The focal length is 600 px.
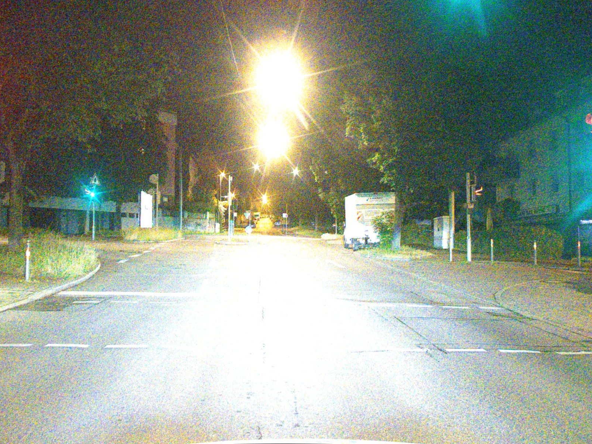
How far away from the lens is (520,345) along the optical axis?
7798 millimetres

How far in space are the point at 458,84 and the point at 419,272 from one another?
9.06 metres

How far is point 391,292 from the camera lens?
1356 centimetres

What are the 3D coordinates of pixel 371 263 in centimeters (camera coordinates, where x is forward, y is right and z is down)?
(2350, 295, 157)

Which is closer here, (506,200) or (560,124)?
(560,124)

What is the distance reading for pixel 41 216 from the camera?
59.3m

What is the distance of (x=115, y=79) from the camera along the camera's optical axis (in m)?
19.4

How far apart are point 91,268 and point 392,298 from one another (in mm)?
8554

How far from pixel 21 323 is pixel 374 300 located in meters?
6.65

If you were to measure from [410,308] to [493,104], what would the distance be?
62.6ft

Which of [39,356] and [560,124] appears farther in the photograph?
[560,124]

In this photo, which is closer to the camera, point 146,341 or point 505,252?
point 146,341

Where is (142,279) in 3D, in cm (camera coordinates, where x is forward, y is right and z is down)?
(1553, -401, 143)

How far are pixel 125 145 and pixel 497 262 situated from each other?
34771 mm

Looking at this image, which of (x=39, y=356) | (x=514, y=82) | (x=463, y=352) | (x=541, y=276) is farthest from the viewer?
(x=514, y=82)

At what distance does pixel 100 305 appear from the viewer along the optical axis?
10850mm

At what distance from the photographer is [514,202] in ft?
145

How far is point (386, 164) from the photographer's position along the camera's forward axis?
2681 centimetres

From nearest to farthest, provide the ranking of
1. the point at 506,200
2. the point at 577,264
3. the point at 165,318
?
the point at 165,318 → the point at 577,264 → the point at 506,200

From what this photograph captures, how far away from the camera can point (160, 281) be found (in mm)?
15208

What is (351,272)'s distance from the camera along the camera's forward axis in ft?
61.7

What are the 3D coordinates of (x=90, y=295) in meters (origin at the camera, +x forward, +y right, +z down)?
(12.30, -4.27, 1.45)

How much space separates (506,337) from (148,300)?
6688 millimetres
